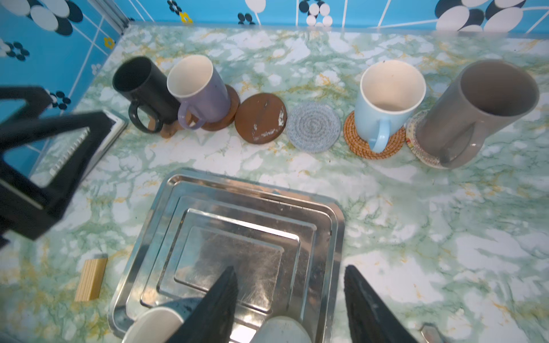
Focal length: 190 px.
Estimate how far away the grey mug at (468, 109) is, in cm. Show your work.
Physical span ≈ 7.4 cm
Edge pixels: (449, 86), (489, 135)
Span in pixels = √((489 − 449)² + (135 − 86)²) = 63 px
Distance from the camera = focal length × physical span ÷ span in pixels = 190 × 7.4 ÷ 63 = 22.3 cm
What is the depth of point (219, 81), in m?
0.36
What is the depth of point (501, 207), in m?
0.29
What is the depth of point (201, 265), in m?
0.32
